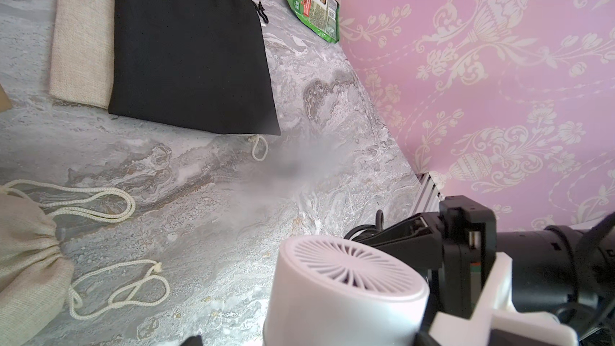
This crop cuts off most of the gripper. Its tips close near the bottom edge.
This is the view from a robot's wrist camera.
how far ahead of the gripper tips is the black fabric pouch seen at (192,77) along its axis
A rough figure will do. 12 inches
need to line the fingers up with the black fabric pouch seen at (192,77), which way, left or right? left
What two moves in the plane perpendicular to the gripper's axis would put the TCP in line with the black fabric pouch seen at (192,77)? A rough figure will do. left: 6 inches, then up: 3 inches
